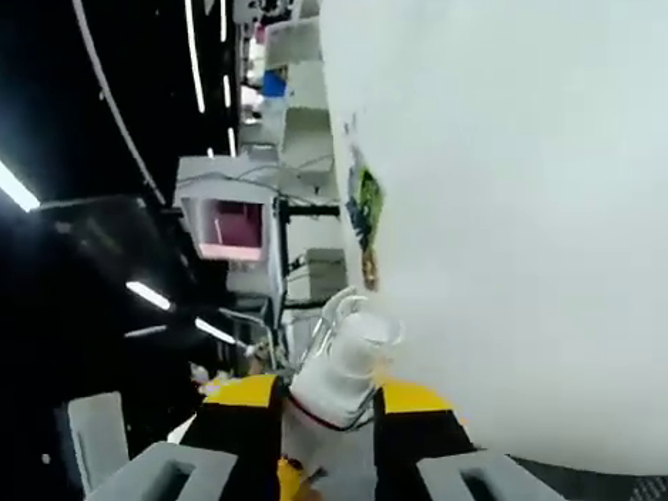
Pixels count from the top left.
- Need depth of pixel column 513, row 77 from the camera.
A. 23.7 centimetres B. 4.8 centimetres C. 13.9 centimetres D. 8.1 centimetres
- C
- Who's closer to the camera, pixel column 321, row 160 or pixel column 580, row 205?
A. pixel column 580, row 205 B. pixel column 321, row 160
- A
- Give the 3D distance separating pixel column 567, row 147 and pixel column 248, row 221.
A. 50.3 centimetres B. 75.2 centimetres
- B
